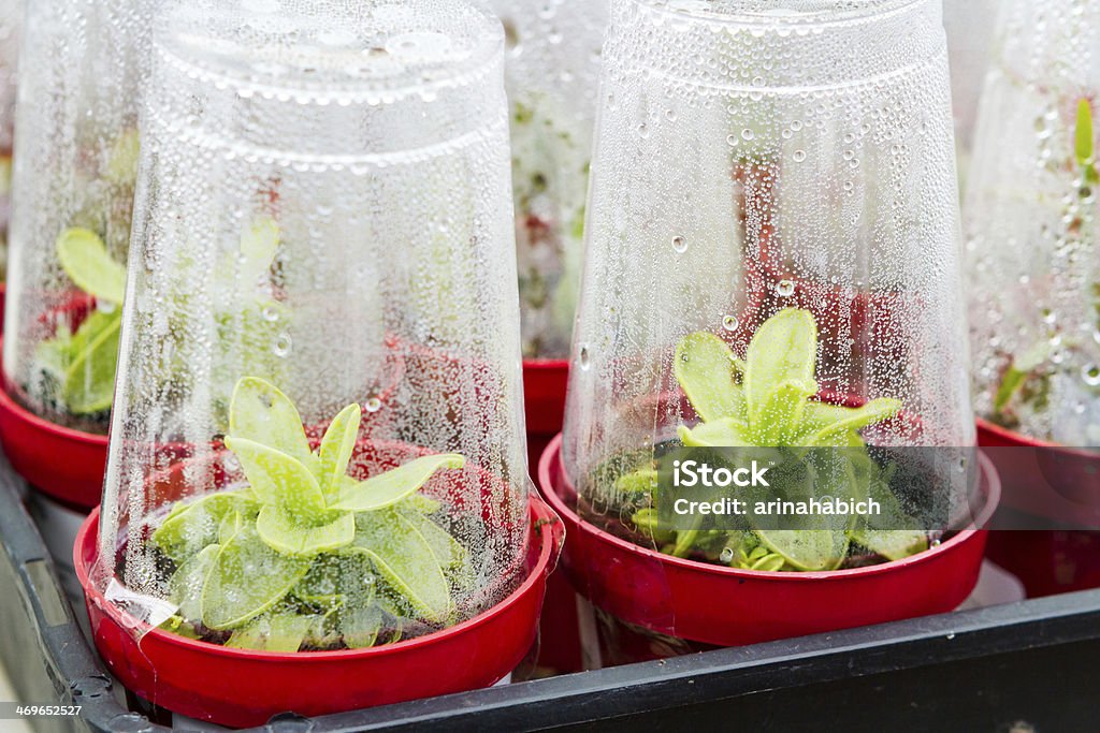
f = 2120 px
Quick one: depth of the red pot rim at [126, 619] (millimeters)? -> The red pot rim at [126, 619] sits about 393 mm away.
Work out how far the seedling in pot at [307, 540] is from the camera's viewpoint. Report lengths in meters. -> 0.382 m or so.
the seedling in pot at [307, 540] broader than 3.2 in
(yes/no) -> No
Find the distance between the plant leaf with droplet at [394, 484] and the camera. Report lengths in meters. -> Looks like 0.389 m.
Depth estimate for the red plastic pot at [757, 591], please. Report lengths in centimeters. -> The depth is 41.0 cm.
